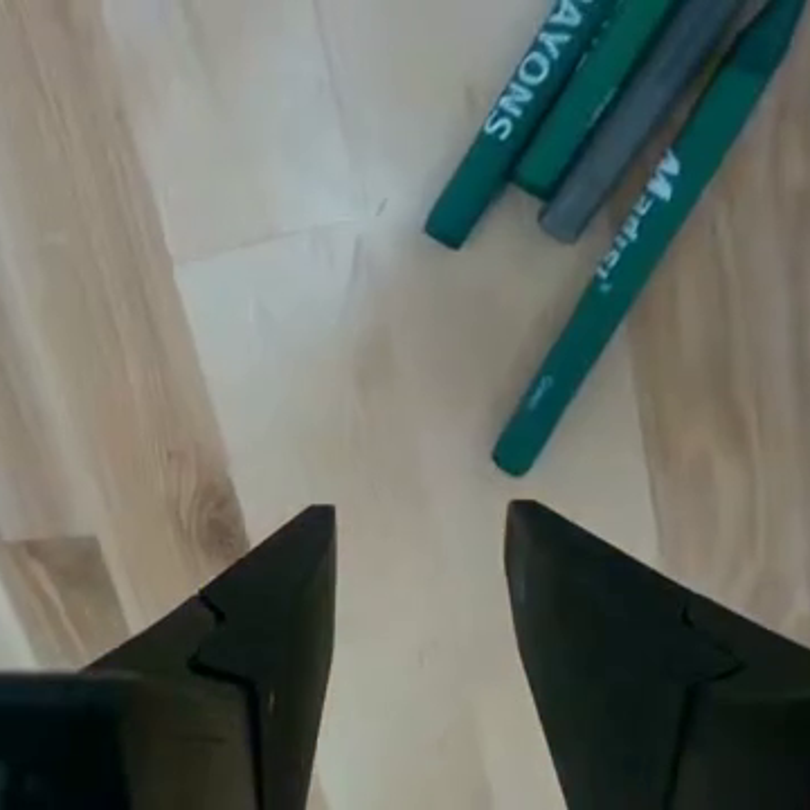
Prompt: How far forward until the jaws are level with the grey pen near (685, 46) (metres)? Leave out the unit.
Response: 0.026

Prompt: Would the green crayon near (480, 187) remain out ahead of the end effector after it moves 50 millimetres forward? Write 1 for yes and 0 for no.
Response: 0

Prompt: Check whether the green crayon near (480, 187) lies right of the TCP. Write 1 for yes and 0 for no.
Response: 1

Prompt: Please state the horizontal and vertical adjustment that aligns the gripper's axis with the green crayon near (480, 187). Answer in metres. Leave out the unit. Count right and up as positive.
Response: 0.011, 0.049

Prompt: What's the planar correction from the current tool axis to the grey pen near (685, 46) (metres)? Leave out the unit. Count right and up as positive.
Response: 0.040, 0.070

